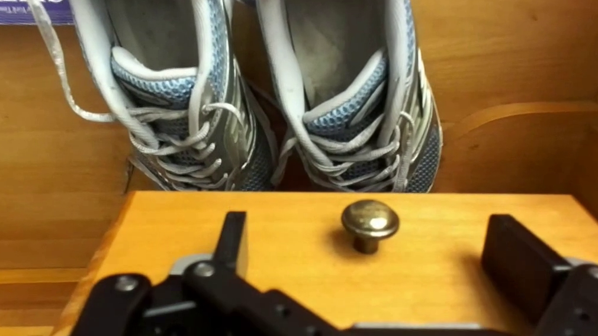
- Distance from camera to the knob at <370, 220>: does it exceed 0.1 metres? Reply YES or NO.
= YES
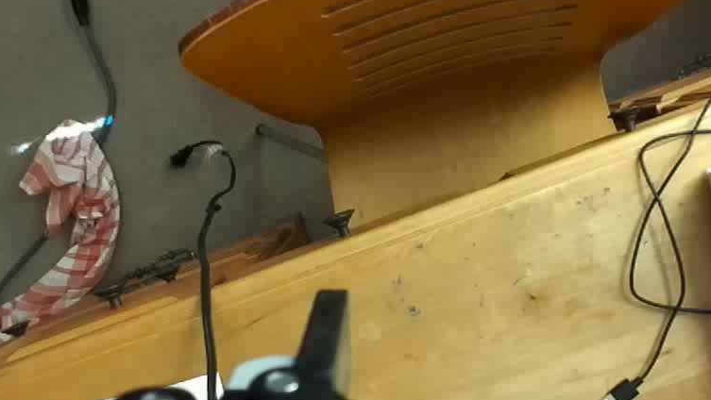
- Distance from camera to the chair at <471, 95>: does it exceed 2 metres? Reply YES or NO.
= NO
